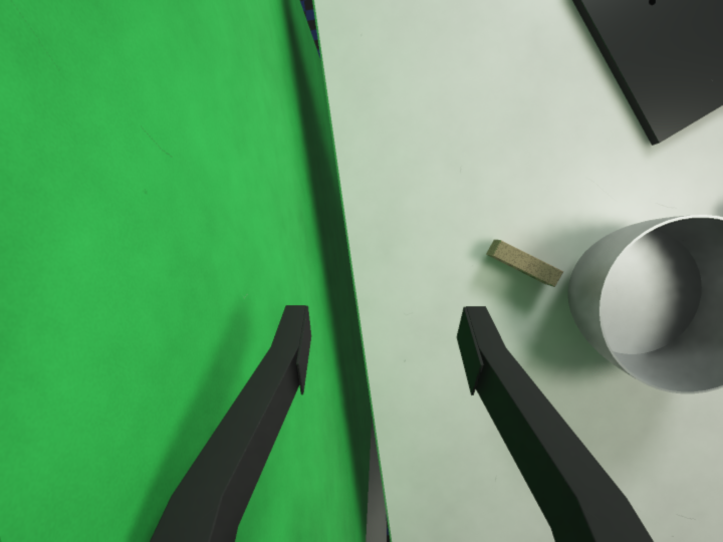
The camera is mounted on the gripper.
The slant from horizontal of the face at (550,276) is 1 degree.
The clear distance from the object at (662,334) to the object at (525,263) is 0.011 m.
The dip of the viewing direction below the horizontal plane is 83 degrees.
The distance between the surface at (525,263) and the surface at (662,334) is 0.156 m.
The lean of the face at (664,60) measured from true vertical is 90 degrees.
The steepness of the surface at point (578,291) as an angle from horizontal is 83 degrees.
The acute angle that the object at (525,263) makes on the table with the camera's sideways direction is 27 degrees.
